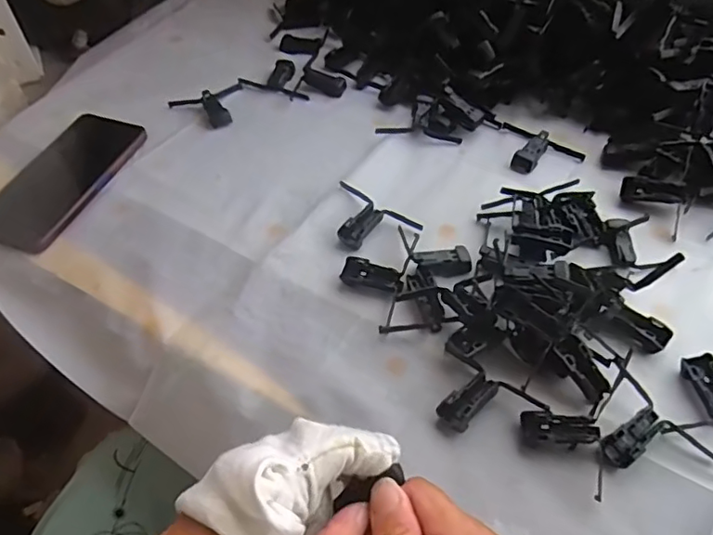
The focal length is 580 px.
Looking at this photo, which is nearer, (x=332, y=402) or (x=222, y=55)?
(x=332, y=402)

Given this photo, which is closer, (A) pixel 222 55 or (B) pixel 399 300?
(B) pixel 399 300

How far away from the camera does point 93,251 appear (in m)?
0.481

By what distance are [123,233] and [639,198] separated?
441 millimetres

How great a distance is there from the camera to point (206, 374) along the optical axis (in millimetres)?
404

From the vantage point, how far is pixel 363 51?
651 mm

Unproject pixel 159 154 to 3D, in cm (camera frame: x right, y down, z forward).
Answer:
(-19.0, -10.9, 56.2)

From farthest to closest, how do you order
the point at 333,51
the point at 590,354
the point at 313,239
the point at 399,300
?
the point at 333,51 → the point at 313,239 → the point at 399,300 → the point at 590,354

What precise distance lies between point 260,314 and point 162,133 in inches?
9.92

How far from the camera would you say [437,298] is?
1.402 feet

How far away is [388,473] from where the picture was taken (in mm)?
274

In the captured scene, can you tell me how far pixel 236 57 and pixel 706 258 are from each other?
514 mm

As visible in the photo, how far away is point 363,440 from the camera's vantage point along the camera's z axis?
0.266 metres

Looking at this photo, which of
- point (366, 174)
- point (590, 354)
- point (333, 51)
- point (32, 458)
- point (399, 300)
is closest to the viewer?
point (590, 354)

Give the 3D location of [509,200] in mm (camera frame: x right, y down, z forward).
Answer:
(129, -57, 485)

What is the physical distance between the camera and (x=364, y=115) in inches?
23.16

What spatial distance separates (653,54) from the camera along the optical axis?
53.0cm

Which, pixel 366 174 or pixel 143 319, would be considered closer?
pixel 143 319

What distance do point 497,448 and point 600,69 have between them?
0.380 metres

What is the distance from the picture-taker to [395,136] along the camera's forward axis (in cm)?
56.2

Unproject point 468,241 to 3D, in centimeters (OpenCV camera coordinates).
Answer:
(9.3, -2.1, 47.7)

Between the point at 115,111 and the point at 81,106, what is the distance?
4.2cm

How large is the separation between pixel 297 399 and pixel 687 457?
0.835 feet
